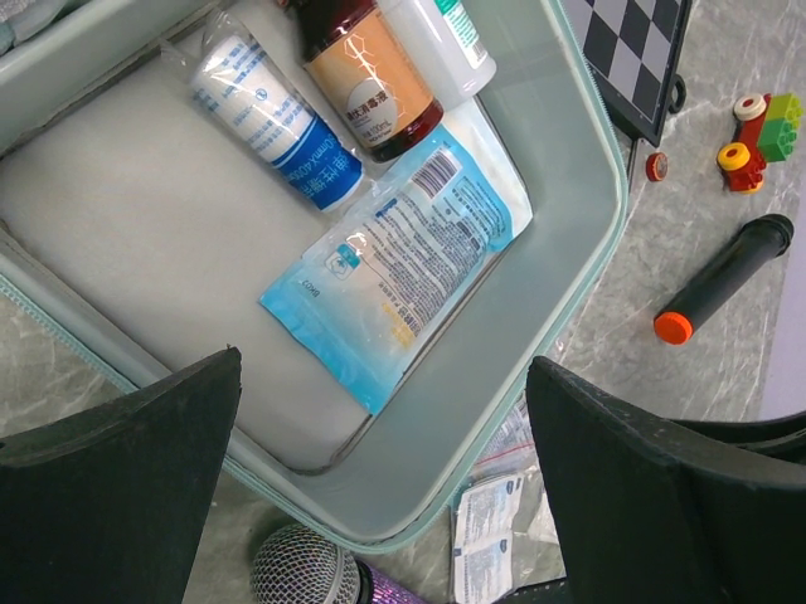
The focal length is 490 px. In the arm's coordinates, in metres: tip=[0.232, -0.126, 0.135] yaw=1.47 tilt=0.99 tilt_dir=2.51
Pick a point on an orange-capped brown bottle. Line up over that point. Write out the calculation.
Orange-capped brown bottle: at (354, 55)
Where the gripper would land: (247, 326)
Gap right in the image ≈ 0.035 m
Gap up in the image ≈ 0.124 m
Image right, in the arm's axes = (cos(yaw), sin(yaw)) = (cos(1.47), sin(1.47)) = (0.101, 0.995)
Image up, in the arm's axes = (-sin(yaw), cos(yaw)) = (-0.995, 0.101)
Move = gap right * image right + gap up * image up = 0.035 * (0.101, 0.995) + 0.124 * (-0.995, 0.101) = (-0.120, 0.047) m
Target = tip + move = (0.232, -0.126) + (-0.120, 0.047) = (0.112, -0.079) m
Distance to move = sqrt((-0.120)^2 + 0.047^2) = 0.129 m
Lined up before the move (within 0.02 m)? 0.129 >= 0.02, so no
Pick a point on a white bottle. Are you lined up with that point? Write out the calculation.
White bottle: at (435, 30)
Where the gripper would land: (247, 326)
Gap right in the image ≈ 0.079 m
Gap up in the image ≈ 0.146 m
Image right, in the arm's axes = (cos(yaw), sin(yaw)) = (cos(1.47), sin(1.47)) = (0.101, 0.995)
Image up, in the arm's axes = (-sin(yaw), cos(yaw)) = (-0.995, 0.101)
Move = gap right * image right + gap up * image up = 0.079 * (0.101, 0.995) + 0.146 * (-0.995, 0.101) = (-0.137, 0.093) m
Target = tip + move = (0.232, -0.126) + (-0.137, 0.093) = (0.095, -0.033) m
Distance to move = sqrt((-0.137)^2 + 0.093^2) = 0.166 m
Lined up (within 0.02 m)? 0.166 >= 0.02, so no
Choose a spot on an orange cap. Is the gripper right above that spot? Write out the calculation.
Orange cap: at (673, 327)
Where the gripper would land: (247, 326)
Gap right in the image ≈ 0.402 m
Gap up in the image ≈ -0.026 m
Image right, in the arm's axes = (cos(yaw), sin(yaw)) = (cos(1.47), sin(1.47)) = (0.101, 0.995)
Image up, in the arm's axes = (-sin(yaw), cos(yaw)) = (-0.995, 0.101)
Move = gap right * image right + gap up * image up = 0.402 * (0.101, 0.995) + (-0.026) * (-0.995, 0.101) = (0.066, 0.397) m
Target = tip + move = (0.232, -0.126) + (0.066, 0.397) = (0.298, 0.271) m
Distance to move = sqrt(0.066^2 + 0.397^2) = 0.402 m
Lined up (within 0.02 m)? 0.402 >= 0.02, so no
